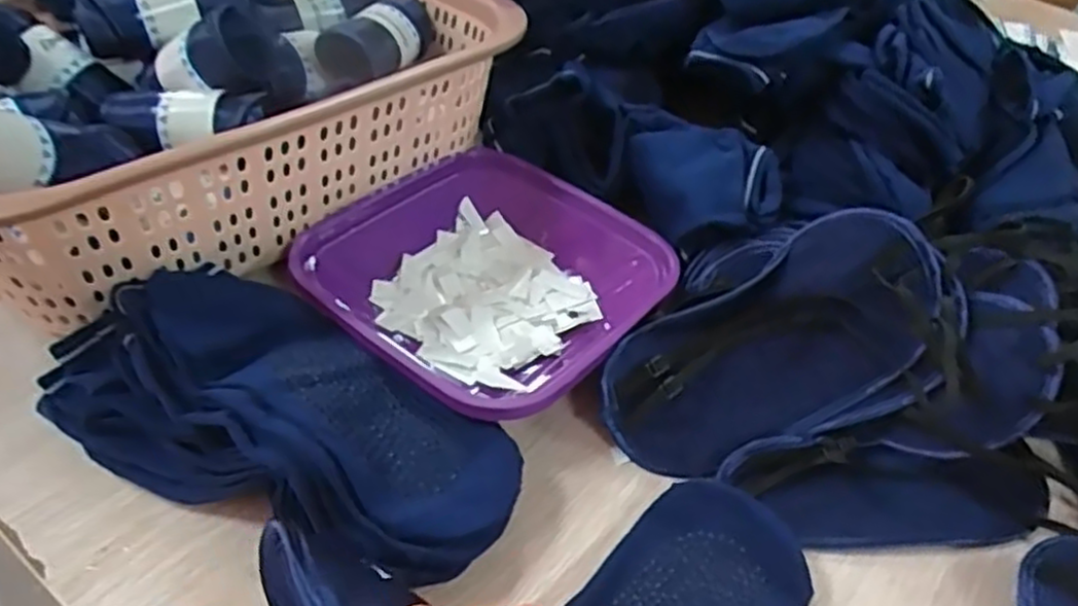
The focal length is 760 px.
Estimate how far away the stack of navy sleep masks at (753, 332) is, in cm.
39.9
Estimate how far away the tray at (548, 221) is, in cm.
46.3
